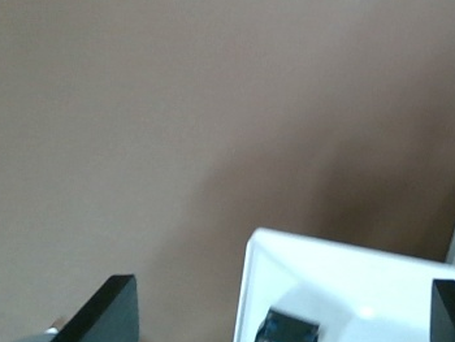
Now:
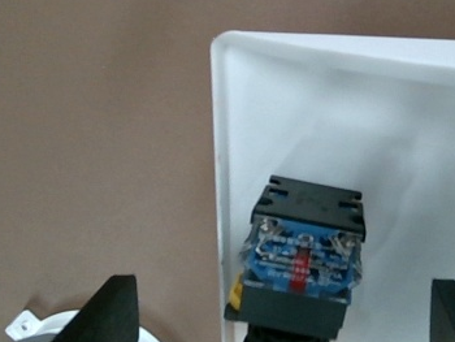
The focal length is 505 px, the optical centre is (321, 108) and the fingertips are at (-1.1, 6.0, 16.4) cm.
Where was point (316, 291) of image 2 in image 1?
out of view
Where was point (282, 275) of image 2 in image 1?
out of view
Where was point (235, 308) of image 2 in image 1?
out of view
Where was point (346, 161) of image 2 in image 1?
[313, 304]
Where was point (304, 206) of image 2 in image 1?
[286, 335]
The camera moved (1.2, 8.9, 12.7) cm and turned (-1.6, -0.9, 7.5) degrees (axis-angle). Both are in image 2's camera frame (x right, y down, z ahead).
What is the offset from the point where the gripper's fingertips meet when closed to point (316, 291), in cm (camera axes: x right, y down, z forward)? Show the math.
Match in image 1: out of view, so can't triangulate
Depth ≈ 14.3 cm
Right of the camera = (x − centre x) × depth ÷ focal length = (316 − 321) × 14.3 ÷ 505 = -0.1 cm
Down from the camera = (y − centre y) × depth ÷ focal length = (291 − 108) × 14.3 ÷ 505 = 5.2 cm
From the fingertips = (right, down, depth) − fingertips = (-0.1, 5.2, 14.3) − (-1.1, 6.0, 16.4) = (1.0, -0.8, -2.1) cm
Between the fingers? yes
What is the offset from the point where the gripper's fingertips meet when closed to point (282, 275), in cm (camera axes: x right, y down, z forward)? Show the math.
Match in image 1: out of view, so can't triangulate
Depth ≈ 14.5 cm
Right of the camera = (x − centre x) × depth ÷ focal length = (282 − 321) × 14.5 ÷ 505 = -1.1 cm
Down from the camera = (y − centre y) × depth ÷ focal length = (275 − 108) × 14.5 ÷ 505 = 4.8 cm
From the fingertips = (right, down, depth) − fingertips = (-1.1, 4.8, 14.5) − (-1.1, 6.0, 16.4) = (0.0, -1.2, -1.9) cm
Between the fingers? maybe
